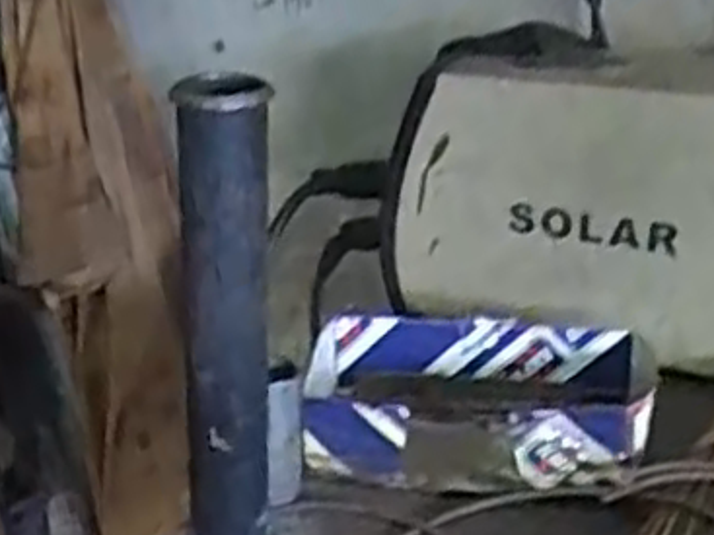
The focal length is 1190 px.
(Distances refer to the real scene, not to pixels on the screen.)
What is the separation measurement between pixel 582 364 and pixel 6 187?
2.126ft

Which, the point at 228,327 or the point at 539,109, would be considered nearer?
the point at 228,327

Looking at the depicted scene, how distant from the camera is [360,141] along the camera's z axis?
1256 mm

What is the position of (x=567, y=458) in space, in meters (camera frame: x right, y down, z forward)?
(0.136, 0.123, 0.772)

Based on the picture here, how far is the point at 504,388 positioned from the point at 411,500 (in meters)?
0.134

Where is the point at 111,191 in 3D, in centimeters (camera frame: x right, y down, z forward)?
(-23.7, -7.3, 113.6)

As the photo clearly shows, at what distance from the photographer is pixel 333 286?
1147mm

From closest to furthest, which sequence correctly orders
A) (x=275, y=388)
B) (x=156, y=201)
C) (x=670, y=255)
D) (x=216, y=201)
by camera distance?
1. (x=216, y=201)
2. (x=275, y=388)
3. (x=670, y=255)
4. (x=156, y=201)

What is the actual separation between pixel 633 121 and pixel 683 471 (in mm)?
256

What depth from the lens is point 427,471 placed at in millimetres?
805

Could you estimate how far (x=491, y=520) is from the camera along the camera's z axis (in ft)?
2.539

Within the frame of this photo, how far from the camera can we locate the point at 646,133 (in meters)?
0.861

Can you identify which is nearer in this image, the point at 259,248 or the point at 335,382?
the point at 259,248

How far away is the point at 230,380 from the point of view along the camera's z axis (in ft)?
2.253

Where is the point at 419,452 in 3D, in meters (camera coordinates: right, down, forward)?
(0.042, 0.126, 0.806)

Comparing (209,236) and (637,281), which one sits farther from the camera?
(637,281)

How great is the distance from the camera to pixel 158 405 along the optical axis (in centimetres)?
138.4

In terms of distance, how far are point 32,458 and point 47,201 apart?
0.599m

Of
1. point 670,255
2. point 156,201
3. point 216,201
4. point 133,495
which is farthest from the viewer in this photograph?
point 133,495

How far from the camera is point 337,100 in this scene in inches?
47.75

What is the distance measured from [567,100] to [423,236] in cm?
16.1

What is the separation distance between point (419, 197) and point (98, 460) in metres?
0.707

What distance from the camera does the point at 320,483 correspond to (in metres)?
0.812
